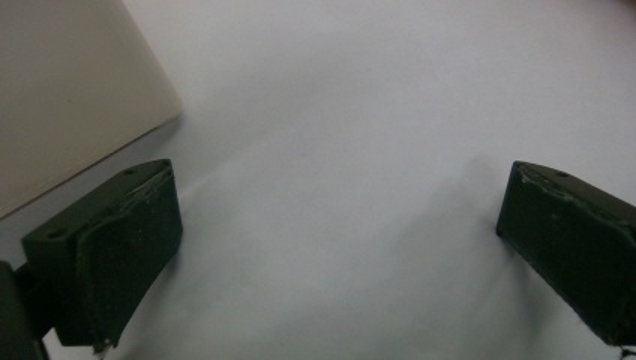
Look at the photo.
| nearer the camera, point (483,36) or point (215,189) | Point (215,189) |
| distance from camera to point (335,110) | 11cm |
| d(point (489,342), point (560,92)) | 10cm |
